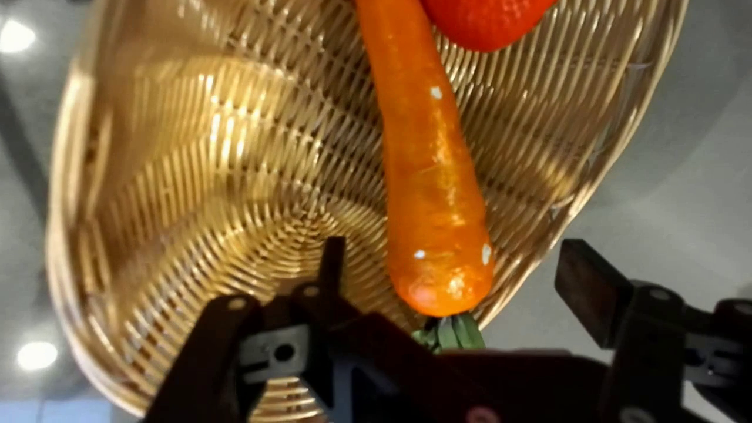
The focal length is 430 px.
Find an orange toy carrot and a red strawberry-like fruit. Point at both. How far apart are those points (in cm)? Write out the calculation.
Orange toy carrot: pixel (439, 262), depth ≈ 14.5 cm
Red strawberry-like fruit: pixel (484, 24), depth ≈ 12.9 cm
Gap across the image ≈ 7.4 cm
Depth gap = 14.5 - 12.9 = 1.6 cm
Distance = √(gap across the image² + depth gap²) = √(7.4² + 1.6²) = 7.6 cm
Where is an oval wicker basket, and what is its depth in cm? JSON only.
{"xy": [218, 157], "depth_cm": 14.9}
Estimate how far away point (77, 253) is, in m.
0.09
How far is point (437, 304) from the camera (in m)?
0.15
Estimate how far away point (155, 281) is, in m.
0.13
